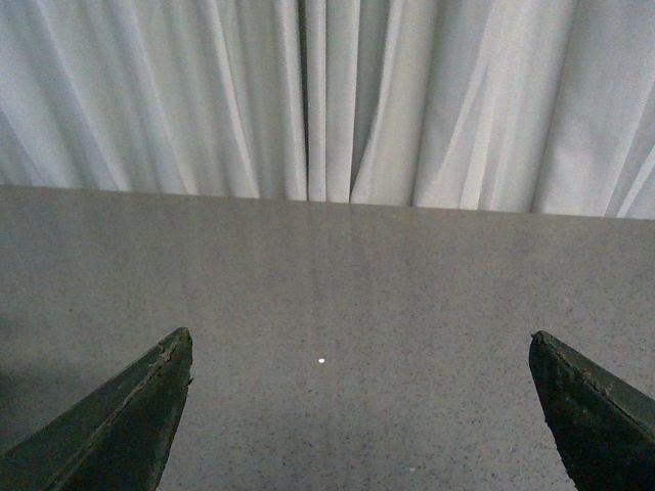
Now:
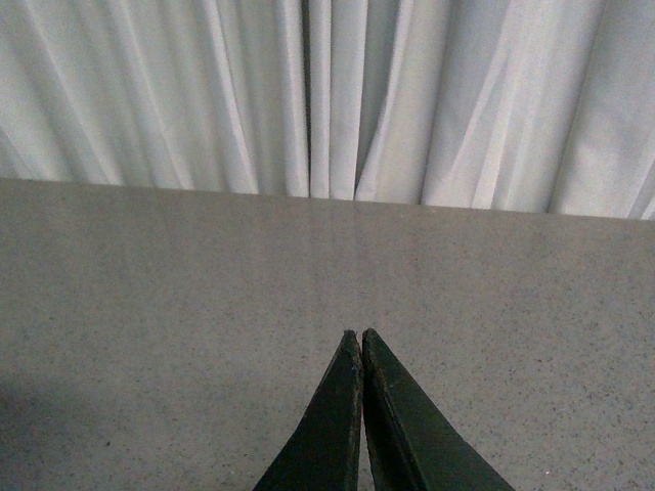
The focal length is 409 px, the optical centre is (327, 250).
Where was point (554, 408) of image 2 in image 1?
[528, 382]
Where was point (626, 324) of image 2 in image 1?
[598, 310]
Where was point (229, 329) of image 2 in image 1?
[235, 318]
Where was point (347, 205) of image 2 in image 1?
[343, 207]
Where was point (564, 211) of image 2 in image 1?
[545, 211]
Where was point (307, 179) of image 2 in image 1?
[305, 183]
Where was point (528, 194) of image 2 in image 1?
[512, 195]
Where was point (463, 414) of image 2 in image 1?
[447, 388]
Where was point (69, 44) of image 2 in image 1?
[83, 59]
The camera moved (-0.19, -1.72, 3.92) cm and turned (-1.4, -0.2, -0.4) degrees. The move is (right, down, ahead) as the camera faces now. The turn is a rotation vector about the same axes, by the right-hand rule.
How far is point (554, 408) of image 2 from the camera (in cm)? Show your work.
In image 1: (528, 382)
Lens distortion: small
With the camera's turn undone = (528, 382) rotated by (1.4, 0.2, 0.4) degrees = (527, 373)
Parallax in y = 373 − 408 = -35 px
Pixels from centre = 373 − 250 = 123 px
Depth = (focal length × move down − pixels from centre × move ahead) ÷ parallax = (409 × (-1.72) − 123 × 3.92) ÷ (-35) = (-703.48 − 482.16) ÷ (-35) = -1185.64 ÷ (-35) = 33.9 cm
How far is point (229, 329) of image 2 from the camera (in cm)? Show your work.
In image 1: (235, 318)
Lens distortion: small
With the camera's turn undone = (235, 318) rotated by (1.4, 0.2, 0.4) degrees = (236, 307)
Parallax in y = 307 − 329 = -22 px
Pixels from centre = 307 − 250 = 57 px
Depth = (focal length × move down − pixels from centre × move ahead) ÷ parallax = (409 × (-1.72) − 57 × 3.92) ÷ (-22) = (-703.48 − 223.44) ÷ (-22) = -926.92 ÷ (-22) = 42.1 cm
